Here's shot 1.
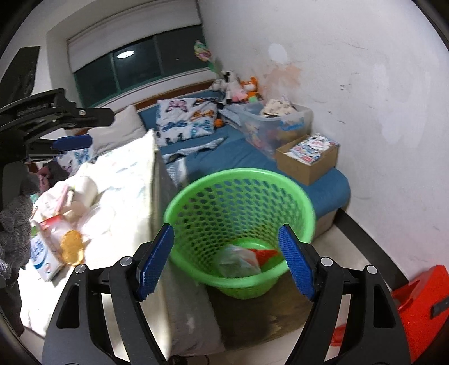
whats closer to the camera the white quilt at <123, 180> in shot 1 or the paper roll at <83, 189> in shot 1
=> paper roll
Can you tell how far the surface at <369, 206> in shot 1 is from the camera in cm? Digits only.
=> 60.2
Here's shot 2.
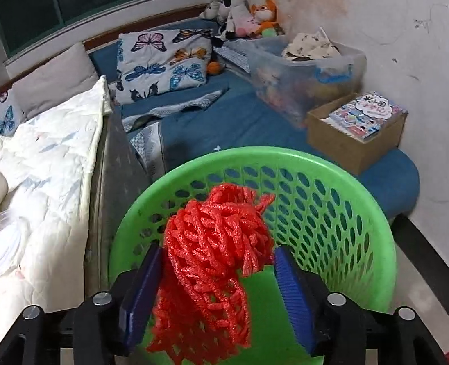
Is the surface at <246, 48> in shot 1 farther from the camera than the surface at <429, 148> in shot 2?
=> Yes.
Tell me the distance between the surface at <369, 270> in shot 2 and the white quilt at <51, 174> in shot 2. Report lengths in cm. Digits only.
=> 40.1
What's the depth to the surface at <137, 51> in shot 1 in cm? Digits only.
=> 168.7
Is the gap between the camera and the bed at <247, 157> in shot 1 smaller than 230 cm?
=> Yes.
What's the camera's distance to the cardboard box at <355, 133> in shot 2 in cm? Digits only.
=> 62.5
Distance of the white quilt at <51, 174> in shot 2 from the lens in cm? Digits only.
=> 29.7
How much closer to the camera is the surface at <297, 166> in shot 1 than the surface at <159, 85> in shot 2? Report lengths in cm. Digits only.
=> 60.0
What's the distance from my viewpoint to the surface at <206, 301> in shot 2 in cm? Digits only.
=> 10.5
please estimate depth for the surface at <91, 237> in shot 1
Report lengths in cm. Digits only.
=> 24.8
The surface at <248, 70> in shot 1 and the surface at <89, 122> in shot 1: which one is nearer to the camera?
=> surface at <89, 122> in shot 1
